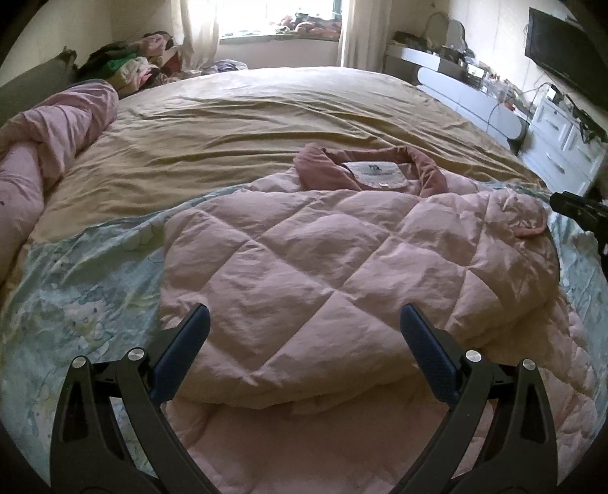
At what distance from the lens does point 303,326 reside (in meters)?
0.140

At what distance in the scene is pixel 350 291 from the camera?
0.507 feet

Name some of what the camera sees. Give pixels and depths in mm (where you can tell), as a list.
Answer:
- rolled pink duvet (42, 152)
- pale blue patterned cover (76, 289)
- tan sheet (266, 125): 476 mm
- pink quilted jacket (323, 274): 163 mm

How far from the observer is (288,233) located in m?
0.183

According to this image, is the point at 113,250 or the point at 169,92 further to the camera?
the point at 169,92

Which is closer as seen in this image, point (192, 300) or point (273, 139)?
point (192, 300)

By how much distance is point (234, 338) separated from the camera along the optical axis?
139 mm

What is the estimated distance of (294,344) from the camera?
13.3 centimetres

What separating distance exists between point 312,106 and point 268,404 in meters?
0.648

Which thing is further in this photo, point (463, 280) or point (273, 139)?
point (273, 139)

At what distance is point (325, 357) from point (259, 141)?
0.413 meters

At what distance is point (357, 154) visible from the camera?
1.179ft

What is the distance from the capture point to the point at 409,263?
165mm

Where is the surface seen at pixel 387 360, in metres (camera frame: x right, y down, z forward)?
(0.052, 0.073, 0.124)

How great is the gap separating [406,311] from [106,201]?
0.481 m

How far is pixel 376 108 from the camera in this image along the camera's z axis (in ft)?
1.946

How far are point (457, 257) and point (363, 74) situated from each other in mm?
1279

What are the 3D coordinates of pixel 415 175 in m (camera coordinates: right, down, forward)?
(0.177, -0.104, 0.331)
